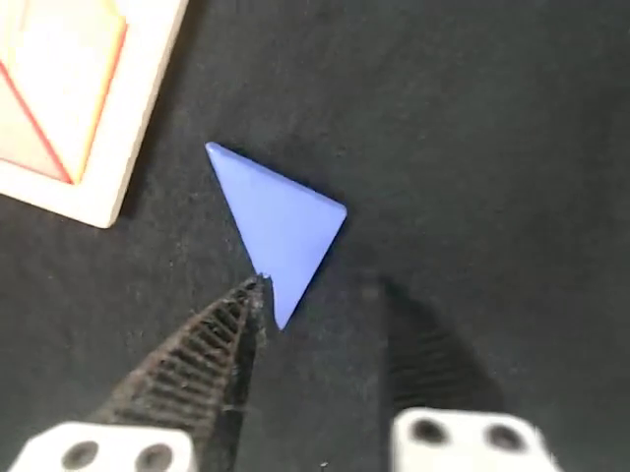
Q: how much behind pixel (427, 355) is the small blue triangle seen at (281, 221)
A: 0.05 metres
